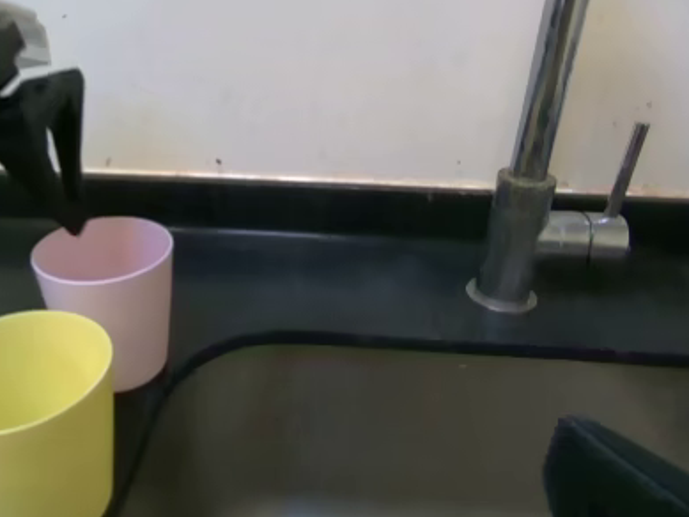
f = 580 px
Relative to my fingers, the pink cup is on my left.
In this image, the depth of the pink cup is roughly 29.5 centimeters.
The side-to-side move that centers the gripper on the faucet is 16.7 centimeters right.
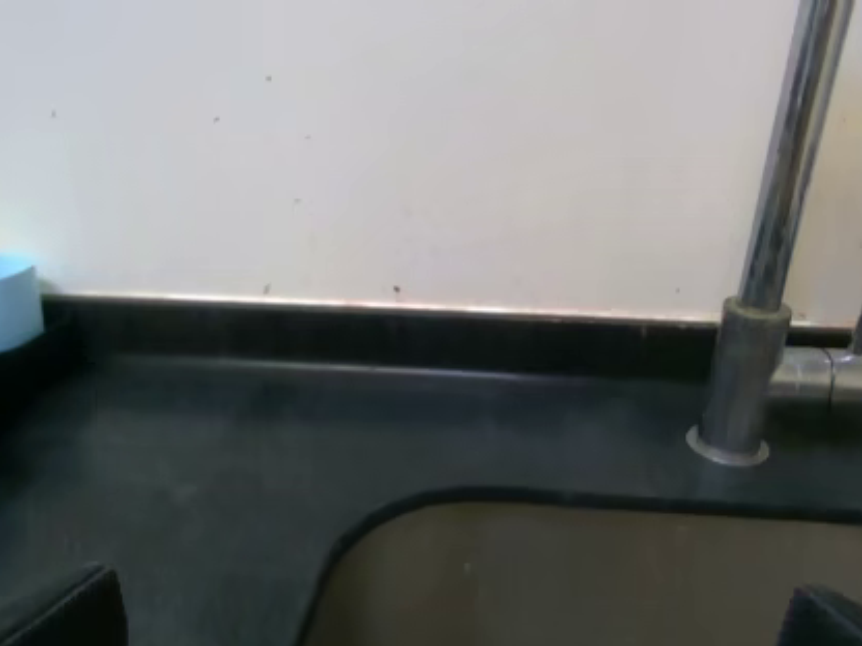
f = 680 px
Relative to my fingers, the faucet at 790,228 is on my right.
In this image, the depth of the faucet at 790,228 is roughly 35.9 centimeters.
